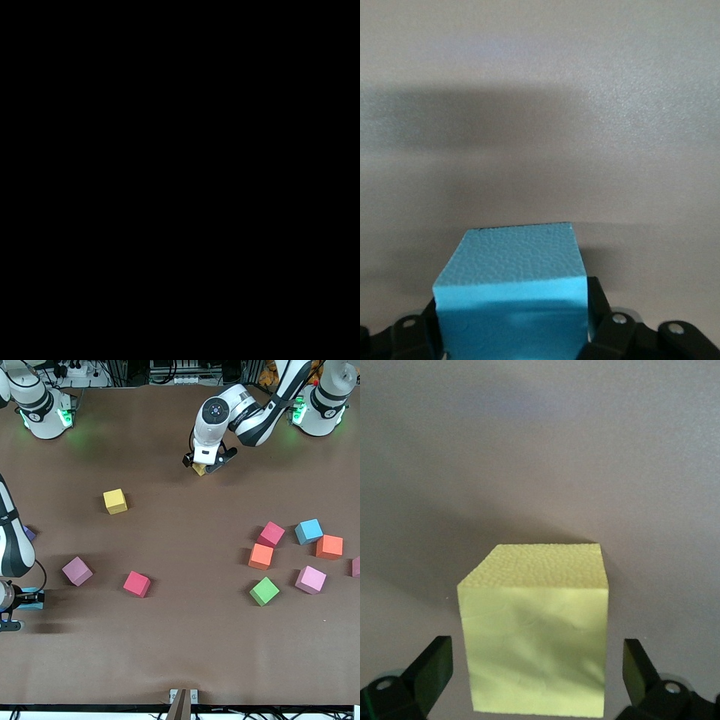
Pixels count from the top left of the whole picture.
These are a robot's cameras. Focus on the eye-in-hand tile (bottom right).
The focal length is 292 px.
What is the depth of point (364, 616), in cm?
20.2
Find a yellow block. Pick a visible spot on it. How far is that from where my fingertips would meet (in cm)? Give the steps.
Where the fingertips would meet: pixel (538, 653), depth ≈ 16.4 cm
Yellow block: pixel (536, 630), depth ≈ 11.5 cm
Forward = object depth - fingertip depth = 11.5 - 16.4 = -4.9 cm
Right of the fingertips ≈ 0.2 cm
Down from the fingertips ≈ -2.8 cm
Total distance = sqrt(forward^2 + right^2 + down^2) = sqrt((-4.9)^2 + 0.2^2 + (-2.8)^2) = 5.6 cm
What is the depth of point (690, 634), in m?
0.182
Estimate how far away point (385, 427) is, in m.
0.151
